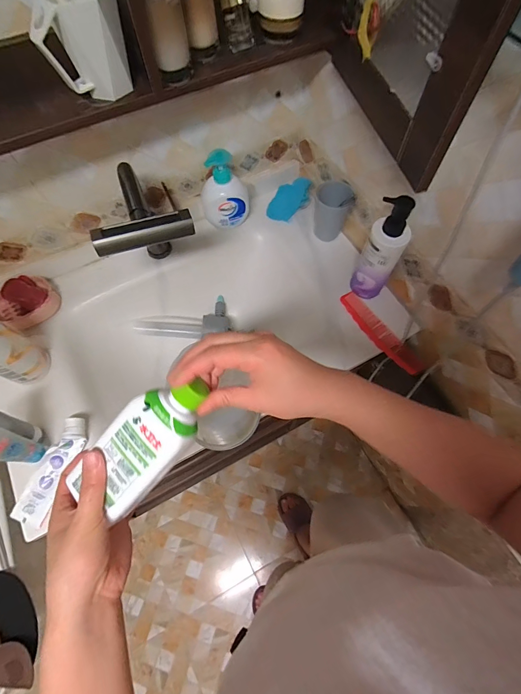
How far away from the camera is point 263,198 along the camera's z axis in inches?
32.03

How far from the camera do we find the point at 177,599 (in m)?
1.18

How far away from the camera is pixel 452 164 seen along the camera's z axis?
47.9 cm

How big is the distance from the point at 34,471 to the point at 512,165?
821mm

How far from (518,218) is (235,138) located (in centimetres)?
54.0

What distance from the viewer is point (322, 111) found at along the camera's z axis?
0.65 meters

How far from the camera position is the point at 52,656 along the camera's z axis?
25.0 cm

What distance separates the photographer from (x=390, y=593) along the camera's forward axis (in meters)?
0.28

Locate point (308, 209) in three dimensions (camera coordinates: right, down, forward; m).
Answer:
(0.113, -0.323, 0.792)

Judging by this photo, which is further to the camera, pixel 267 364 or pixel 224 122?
pixel 224 122

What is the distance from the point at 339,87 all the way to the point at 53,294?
668 mm

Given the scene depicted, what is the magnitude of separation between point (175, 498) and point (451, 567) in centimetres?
113.7

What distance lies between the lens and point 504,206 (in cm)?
43.7

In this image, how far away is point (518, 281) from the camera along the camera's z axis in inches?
15.37

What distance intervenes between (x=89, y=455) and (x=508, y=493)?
386mm

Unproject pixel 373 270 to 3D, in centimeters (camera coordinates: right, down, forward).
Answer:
(21.1, -14.2, 62.9)

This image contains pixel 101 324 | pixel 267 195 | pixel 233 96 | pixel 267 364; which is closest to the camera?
pixel 267 364

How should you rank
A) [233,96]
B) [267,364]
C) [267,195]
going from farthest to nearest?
[267,195], [233,96], [267,364]

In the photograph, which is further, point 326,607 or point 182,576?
point 182,576

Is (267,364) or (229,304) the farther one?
(229,304)

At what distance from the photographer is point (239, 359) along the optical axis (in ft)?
0.88

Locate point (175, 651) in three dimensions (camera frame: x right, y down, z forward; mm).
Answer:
(-282, 1013, 1125)

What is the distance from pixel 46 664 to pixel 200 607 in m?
1.13
